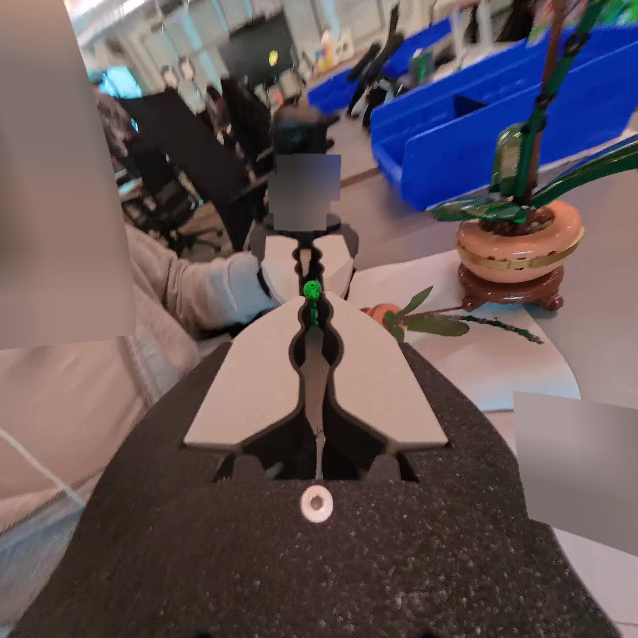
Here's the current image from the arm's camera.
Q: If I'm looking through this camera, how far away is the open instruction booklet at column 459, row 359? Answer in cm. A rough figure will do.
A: 22 cm.
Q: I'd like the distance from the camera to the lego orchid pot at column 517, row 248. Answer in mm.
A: 191 mm.
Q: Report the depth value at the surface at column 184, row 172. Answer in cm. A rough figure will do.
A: 87 cm.
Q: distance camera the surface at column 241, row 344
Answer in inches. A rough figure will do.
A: 4 in.
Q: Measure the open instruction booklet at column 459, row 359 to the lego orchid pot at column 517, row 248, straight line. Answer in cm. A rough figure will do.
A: 9 cm.
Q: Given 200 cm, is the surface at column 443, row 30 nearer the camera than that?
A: Yes.
